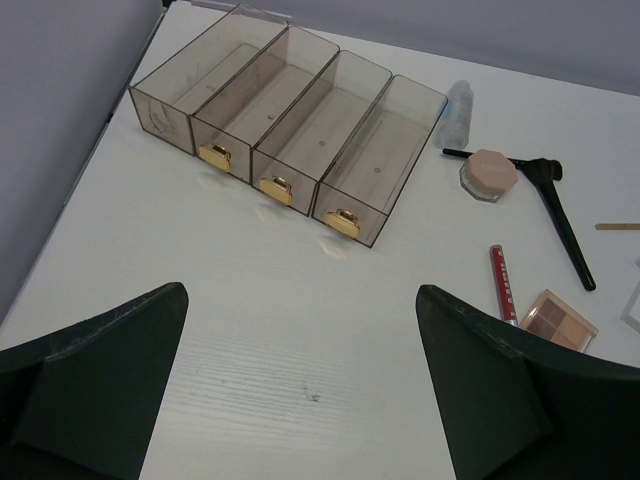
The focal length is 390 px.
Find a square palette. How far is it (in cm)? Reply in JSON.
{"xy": [552, 320], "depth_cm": 42.0}
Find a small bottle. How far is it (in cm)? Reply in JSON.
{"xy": [456, 115], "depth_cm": 53.6}
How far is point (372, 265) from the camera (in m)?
0.430
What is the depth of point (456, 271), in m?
0.441
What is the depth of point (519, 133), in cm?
57.3
